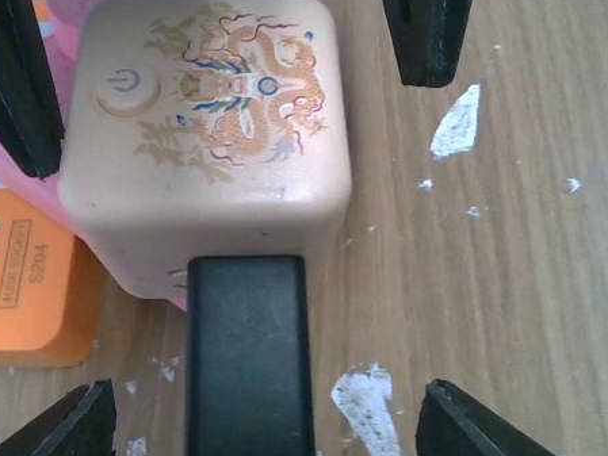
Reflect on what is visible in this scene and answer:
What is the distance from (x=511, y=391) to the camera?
0.147m

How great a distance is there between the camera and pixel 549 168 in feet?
0.547

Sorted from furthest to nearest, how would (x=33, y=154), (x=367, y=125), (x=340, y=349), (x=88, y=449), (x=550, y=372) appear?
1. (x=367, y=125)
2. (x=340, y=349)
3. (x=550, y=372)
4. (x=33, y=154)
5. (x=88, y=449)

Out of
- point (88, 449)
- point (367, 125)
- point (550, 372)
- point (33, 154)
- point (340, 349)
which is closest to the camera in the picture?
point (88, 449)

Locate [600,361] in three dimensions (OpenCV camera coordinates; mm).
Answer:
(77, 35, 143)

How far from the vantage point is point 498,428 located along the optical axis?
0.076 meters

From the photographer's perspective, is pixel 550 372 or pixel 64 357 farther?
pixel 64 357

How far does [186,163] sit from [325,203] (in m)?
0.027

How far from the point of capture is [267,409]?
0.332ft

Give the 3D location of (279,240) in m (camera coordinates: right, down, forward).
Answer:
(-0.005, 0.002, 0.105)

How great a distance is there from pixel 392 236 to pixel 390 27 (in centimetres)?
7.4

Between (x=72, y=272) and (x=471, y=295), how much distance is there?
0.432 feet

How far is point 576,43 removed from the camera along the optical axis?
17.9 centimetres

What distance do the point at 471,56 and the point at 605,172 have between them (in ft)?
0.198

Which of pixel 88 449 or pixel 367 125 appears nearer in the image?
pixel 88 449

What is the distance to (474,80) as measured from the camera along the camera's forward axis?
7.33 inches

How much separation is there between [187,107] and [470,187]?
103 millimetres

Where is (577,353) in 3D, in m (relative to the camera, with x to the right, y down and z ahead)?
(0.072, 0.033, 0.146)

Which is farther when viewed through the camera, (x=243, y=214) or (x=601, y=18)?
(x=601, y=18)

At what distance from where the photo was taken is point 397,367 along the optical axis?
159 millimetres

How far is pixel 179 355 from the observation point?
18.5 centimetres

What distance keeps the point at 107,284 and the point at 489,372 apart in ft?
0.466

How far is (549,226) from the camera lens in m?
0.160
